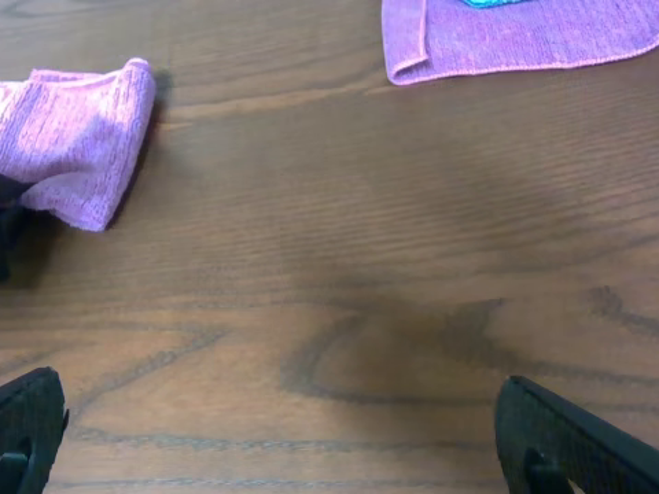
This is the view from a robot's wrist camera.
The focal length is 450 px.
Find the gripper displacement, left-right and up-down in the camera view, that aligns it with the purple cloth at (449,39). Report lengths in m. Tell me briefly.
Jog 0.135 metres right and 0.074 metres up.
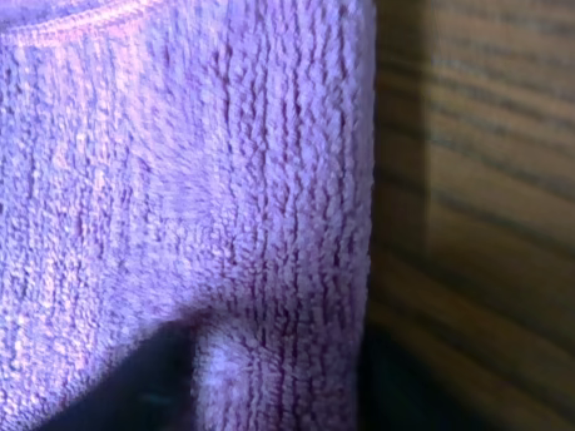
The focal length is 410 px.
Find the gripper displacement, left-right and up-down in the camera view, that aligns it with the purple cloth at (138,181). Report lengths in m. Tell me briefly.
Jog 0.035 metres left and 0.031 metres up.
